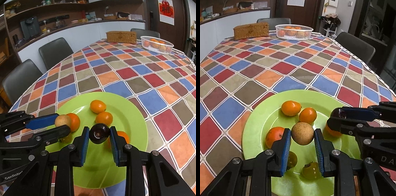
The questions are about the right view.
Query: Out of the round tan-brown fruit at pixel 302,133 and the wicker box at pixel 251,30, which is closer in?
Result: the round tan-brown fruit
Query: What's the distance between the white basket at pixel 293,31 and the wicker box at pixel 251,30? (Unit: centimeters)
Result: 29.2 centimeters
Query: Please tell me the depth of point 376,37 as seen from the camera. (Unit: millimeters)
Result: 2024 millimeters
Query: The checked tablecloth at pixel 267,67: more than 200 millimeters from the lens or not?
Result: yes
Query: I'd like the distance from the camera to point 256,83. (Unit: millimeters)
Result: 288 millimeters
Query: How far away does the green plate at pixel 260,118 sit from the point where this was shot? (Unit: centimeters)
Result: 19.3 centimeters
